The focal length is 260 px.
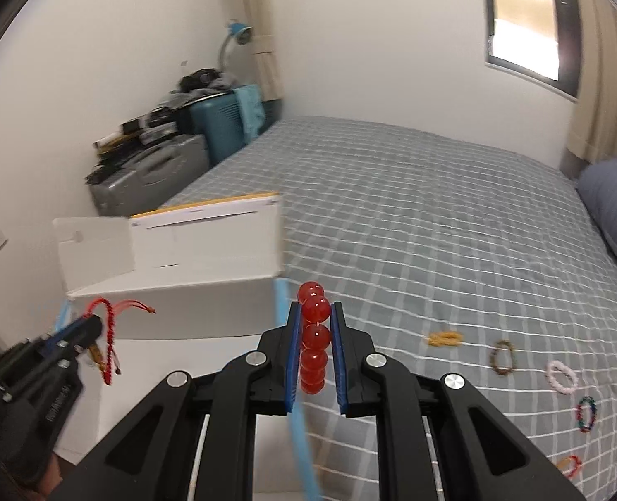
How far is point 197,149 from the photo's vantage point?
0.83m

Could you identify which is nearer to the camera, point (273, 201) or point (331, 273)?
point (331, 273)

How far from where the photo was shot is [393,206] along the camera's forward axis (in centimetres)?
61.9

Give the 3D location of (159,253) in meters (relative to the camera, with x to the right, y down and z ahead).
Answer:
(-0.312, 0.008, 0.470)

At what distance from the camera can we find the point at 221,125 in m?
0.88

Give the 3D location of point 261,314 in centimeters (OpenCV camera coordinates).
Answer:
(-5.9, 8.0, 30.8)

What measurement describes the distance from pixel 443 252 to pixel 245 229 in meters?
0.41

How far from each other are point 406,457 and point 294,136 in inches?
43.69

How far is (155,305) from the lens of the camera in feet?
0.90

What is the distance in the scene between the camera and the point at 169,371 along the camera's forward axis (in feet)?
0.98

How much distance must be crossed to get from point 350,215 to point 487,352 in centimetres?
42.1

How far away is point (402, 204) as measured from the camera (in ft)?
2.05

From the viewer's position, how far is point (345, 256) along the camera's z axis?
0.48 m

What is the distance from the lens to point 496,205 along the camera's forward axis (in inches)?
23.93

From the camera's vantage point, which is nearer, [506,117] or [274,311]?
[274,311]

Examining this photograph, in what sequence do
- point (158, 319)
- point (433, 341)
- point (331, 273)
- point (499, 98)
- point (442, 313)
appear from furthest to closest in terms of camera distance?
1. point (499, 98)
2. point (331, 273)
3. point (442, 313)
4. point (433, 341)
5. point (158, 319)

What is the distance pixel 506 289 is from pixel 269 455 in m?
0.49

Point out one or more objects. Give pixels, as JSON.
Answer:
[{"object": "striped pillow", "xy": [610, 202]}, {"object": "red bead bracelet", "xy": [314, 338]}, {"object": "cord bracelet", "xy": [109, 351]}]
